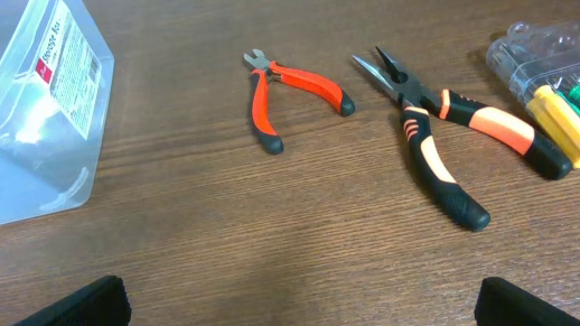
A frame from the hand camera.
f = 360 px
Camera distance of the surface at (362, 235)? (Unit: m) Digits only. 0.217
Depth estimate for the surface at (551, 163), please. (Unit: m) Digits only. 0.212
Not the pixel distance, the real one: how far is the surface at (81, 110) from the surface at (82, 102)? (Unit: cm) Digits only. 0.7
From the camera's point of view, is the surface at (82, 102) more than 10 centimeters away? Yes.
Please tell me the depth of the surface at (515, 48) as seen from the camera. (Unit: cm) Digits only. 26.3
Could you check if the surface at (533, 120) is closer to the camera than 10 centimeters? No.
